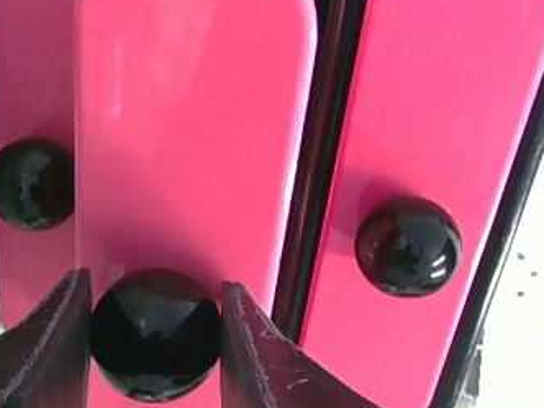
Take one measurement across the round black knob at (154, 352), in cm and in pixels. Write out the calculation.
Physical span ≈ 2.9 cm
Edge pixels: (154, 269), (154, 400)
Apparent span = 400 - 269 = 131 px
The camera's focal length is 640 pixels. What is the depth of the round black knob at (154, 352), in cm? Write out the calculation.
Distance from the camera = focal length × physical span / apparent span = 640 × 2.9 / 131 = 14.2 cm
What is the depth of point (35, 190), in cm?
20.9
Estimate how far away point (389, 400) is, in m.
0.224
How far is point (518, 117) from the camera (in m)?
0.171
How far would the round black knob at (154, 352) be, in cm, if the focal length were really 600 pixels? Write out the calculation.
Distance from the camera = focal length × physical span / apparent span = 600 × 2.9 / 131 = 13.3 cm
